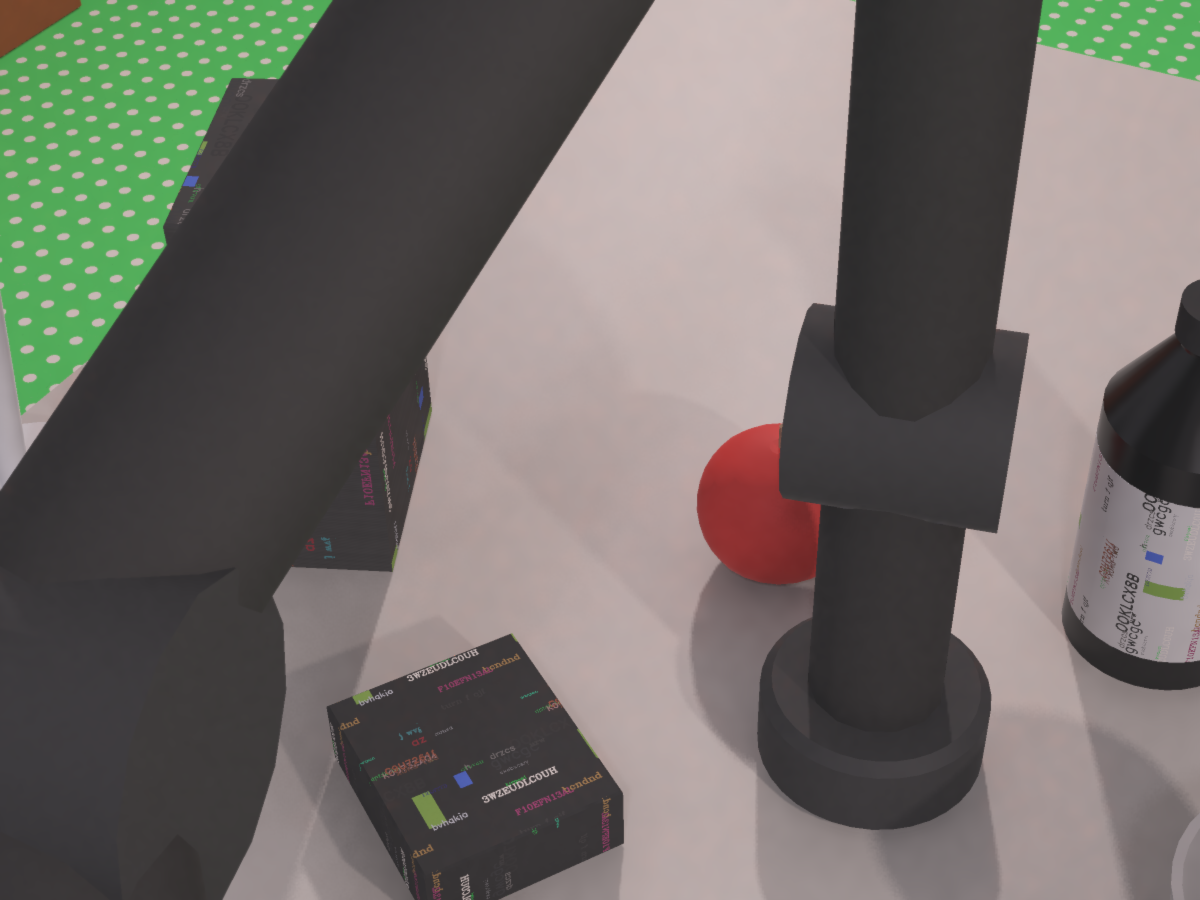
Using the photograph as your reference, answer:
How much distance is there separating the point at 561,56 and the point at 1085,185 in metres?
0.686

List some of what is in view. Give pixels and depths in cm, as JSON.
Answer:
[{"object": "box", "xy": [476, 775], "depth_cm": 64.0}]

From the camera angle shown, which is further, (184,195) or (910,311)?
(184,195)

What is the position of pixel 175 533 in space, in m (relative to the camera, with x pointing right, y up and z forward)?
(-0.066, -0.013, 0.295)

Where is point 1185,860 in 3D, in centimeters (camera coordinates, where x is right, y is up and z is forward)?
(16.5, -11.5, 53.6)

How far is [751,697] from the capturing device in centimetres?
70.1

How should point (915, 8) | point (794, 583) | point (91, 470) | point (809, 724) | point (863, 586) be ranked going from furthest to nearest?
point (794, 583) > point (809, 724) > point (863, 586) > point (915, 8) > point (91, 470)

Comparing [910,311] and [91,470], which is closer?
[91,470]

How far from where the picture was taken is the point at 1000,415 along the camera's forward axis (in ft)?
1.792

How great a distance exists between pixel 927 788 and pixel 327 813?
0.207m

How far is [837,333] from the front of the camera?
1.816 feet

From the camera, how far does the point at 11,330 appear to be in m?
2.216

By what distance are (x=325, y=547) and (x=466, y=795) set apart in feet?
0.499

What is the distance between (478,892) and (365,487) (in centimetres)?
17.1

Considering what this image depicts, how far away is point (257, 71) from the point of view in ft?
8.724

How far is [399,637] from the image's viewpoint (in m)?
0.728

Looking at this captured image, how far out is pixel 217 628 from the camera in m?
0.298

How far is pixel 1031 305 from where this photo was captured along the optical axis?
879mm
